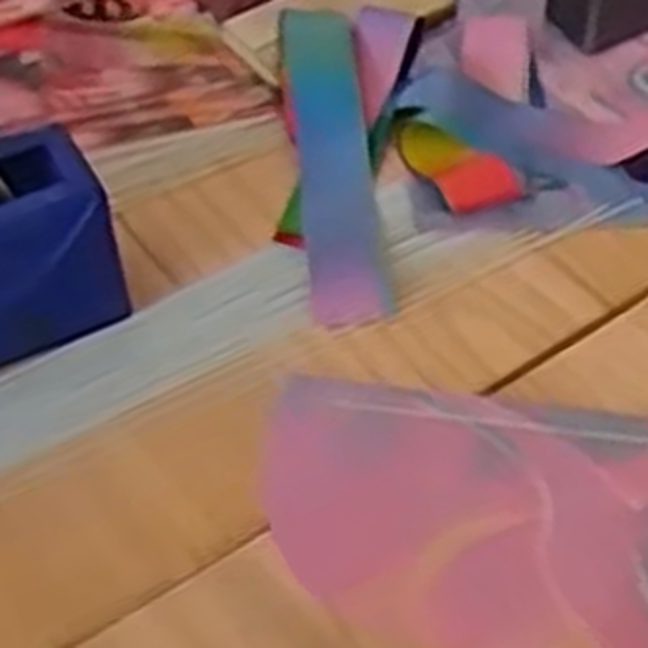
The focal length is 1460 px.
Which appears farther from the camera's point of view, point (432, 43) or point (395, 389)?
point (432, 43)

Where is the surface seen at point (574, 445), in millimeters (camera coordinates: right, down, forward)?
(129, 63, 751)

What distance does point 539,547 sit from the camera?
71.1cm

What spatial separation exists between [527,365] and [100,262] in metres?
0.236

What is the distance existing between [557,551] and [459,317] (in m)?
0.162

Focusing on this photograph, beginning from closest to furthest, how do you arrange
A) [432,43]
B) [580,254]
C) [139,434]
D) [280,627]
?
[280,627] → [139,434] → [580,254] → [432,43]

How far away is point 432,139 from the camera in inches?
35.28

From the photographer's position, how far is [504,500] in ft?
2.396

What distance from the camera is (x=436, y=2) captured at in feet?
3.219

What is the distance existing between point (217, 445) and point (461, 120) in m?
0.280

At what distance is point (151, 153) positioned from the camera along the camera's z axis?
0.905m

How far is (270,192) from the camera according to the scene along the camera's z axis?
882mm

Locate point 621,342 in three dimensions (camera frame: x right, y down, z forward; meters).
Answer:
(0.164, 0.010, 0.809)

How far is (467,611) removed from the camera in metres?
0.691

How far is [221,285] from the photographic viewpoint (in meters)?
0.825

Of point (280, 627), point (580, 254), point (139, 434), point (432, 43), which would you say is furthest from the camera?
point (432, 43)

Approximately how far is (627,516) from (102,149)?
1.292 ft

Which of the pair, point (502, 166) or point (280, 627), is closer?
point (280, 627)

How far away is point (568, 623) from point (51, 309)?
1.024ft

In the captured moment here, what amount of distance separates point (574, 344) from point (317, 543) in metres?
0.193

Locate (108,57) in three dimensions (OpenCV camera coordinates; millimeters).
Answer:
(-137, -168, 938)

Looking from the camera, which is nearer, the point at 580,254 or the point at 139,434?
the point at 139,434

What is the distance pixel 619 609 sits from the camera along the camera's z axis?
0.690 m
